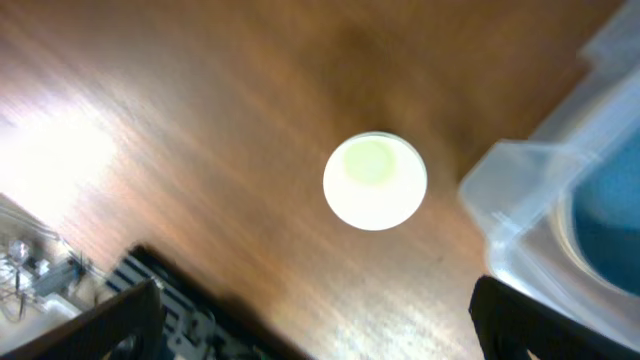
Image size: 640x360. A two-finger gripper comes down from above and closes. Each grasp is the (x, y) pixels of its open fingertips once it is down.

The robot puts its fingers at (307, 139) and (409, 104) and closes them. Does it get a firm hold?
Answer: No

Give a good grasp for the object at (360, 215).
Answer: [[322, 182], [421, 154]]

